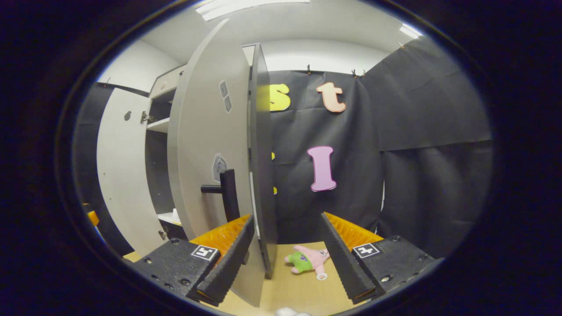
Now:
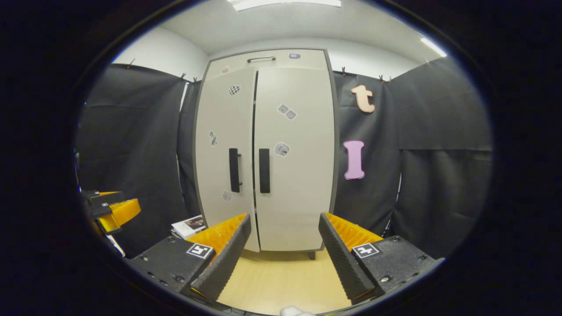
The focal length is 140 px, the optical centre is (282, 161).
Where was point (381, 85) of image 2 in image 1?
[354, 81]
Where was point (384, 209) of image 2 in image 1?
[366, 221]
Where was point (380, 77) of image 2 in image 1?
[353, 72]
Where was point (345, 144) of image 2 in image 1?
[309, 151]
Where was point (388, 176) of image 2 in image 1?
[368, 184]
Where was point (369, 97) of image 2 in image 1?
[338, 95]
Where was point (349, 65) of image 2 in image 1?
[316, 63]
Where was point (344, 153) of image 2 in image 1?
[309, 162]
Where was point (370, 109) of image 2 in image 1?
[339, 108]
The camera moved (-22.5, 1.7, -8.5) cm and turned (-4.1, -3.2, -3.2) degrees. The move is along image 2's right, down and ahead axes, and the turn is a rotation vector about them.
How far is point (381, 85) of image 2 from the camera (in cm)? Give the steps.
Same point in image 1: (354, 81)
Lens distortion: too large to triangulate
Estimated depth: about 82.8 cm
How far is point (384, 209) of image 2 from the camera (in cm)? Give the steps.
Same point in image 1: (366, 221)
Lens distortion: too large to triangulate
Estimated depth: about 88.5 cm
